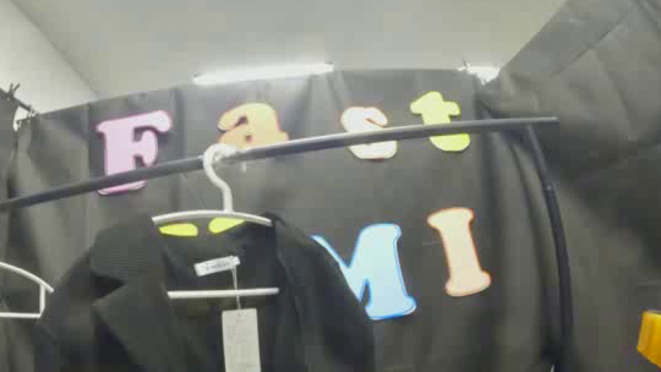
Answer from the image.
**Tell me by how much pixel (165, 17) is farther from the camera than pixel (246, 115). [metres] Round it. Just the number.**
1.0

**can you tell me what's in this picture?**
a dark garment with tags hangs on a white hanger from a black rail, in front of a black fabric backdrop with colorful cutout letters on it.

**camera to pixel (137, 147) distance pls
[metres] Round it. Just the number.**
1.3

**Estimate the true distance between the white paper tag at (240, 344) and the black rail at (279, 151). [metres] Round it. Just the number.**
0.3

**ok so the black rail at (279, 151) and the white paper tag at (240, 344), which one is further away from the camera in this shot**
black rail

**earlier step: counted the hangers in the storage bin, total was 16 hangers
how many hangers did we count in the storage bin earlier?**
we counted 16 hangers in the storage bin.

